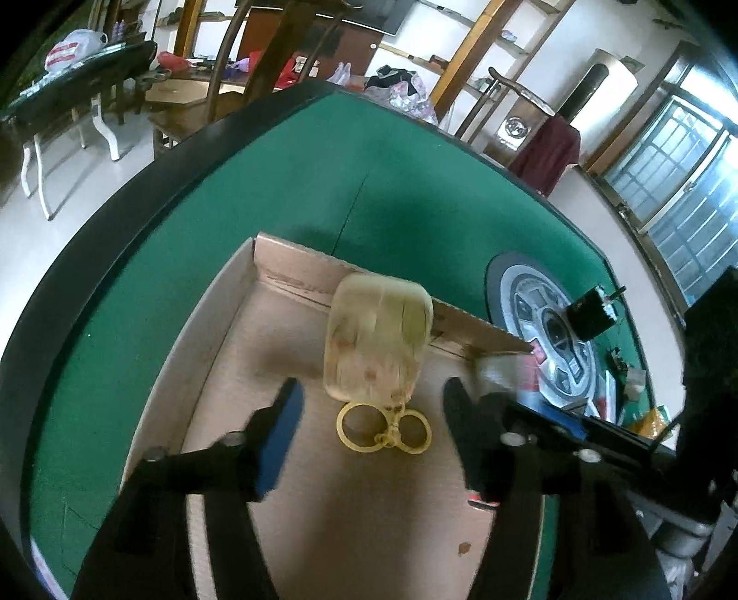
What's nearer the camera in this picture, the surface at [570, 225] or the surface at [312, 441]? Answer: surface at [312, 441]
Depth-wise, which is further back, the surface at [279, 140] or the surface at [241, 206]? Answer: surface at [279, 140]
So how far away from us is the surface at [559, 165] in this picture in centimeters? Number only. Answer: 85.3
